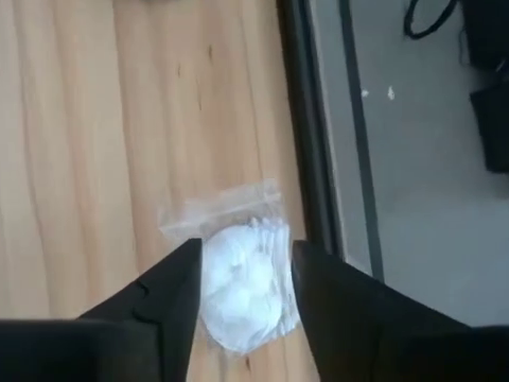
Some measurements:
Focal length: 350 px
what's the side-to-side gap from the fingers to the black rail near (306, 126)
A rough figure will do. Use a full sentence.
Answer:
The left/right displacement of the black rail near (306, 126) relative to the tool tip is 5 centimetres right.
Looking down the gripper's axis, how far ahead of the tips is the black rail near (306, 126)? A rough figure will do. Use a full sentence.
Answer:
Measured along the approach axis, the fingertips are short of the black rail near (306, 126) by 17 centimetres.
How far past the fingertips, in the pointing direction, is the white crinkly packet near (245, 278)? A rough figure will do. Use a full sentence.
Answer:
Projected onto the approach axis, the distance from the fingertips to the white crinkly packet near (245, 278) comes to 10 centimetres.
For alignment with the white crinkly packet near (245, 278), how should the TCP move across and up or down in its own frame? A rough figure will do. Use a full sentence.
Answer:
It's 1 centimetre right and 8 centimetres down in the gripper's frame.
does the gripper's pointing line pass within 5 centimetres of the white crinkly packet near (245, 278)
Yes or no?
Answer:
No.
